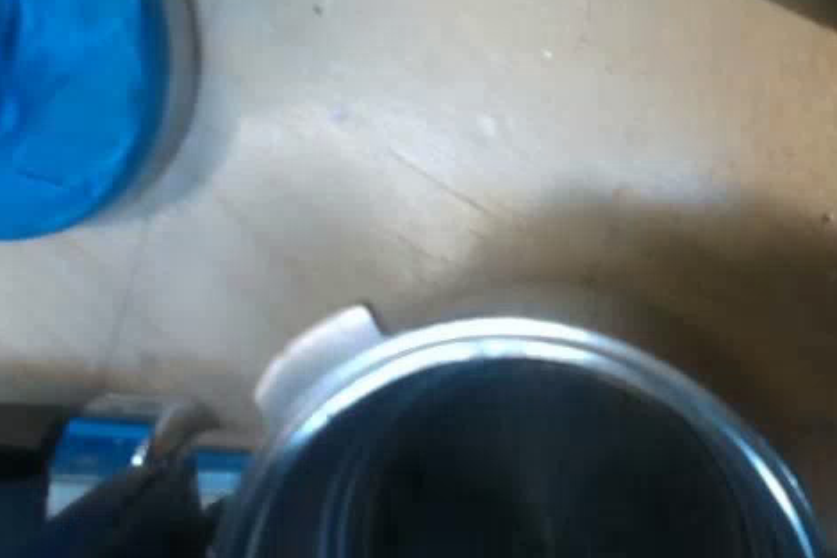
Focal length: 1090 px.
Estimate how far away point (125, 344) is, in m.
0.149
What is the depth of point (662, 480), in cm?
12.2
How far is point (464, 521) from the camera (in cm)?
12.5
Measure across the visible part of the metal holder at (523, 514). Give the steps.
True size ≈ 5.6 cm
Opposite edges: (236, 490), (802, 490)
Size in the image = 802 - 236 = 566 px
